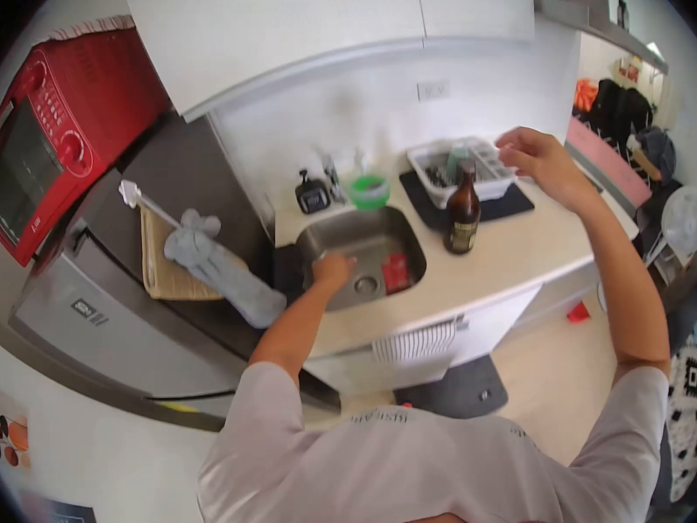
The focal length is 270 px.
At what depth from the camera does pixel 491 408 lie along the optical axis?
111.3 centimetres

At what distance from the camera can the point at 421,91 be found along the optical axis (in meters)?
0.73

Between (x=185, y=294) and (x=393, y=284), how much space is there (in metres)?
0.67

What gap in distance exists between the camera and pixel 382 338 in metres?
0.67

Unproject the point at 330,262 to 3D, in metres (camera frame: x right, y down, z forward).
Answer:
(-0.039, 0.002, 0.581)

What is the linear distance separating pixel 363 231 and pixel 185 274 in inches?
26.01

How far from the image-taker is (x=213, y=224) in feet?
1.36

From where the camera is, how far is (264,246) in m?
0.87

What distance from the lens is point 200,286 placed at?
0.43m

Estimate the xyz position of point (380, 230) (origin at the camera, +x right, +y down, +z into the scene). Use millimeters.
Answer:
(112, -109, 950)

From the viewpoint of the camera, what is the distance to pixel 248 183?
910mm

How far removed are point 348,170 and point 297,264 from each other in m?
0.37

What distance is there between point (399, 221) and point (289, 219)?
39.6 centimetres

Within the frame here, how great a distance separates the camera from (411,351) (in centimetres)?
75.9

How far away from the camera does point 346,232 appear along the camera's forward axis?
94.9 centimetres

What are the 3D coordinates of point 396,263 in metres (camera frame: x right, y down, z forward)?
(0.168, 0.006, 0.936)
